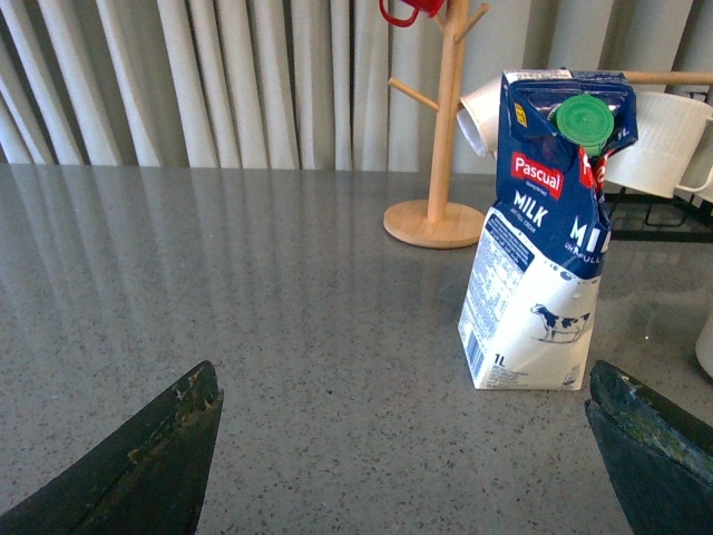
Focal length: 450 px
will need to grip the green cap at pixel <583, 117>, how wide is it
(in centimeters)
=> 2.9 centimeters
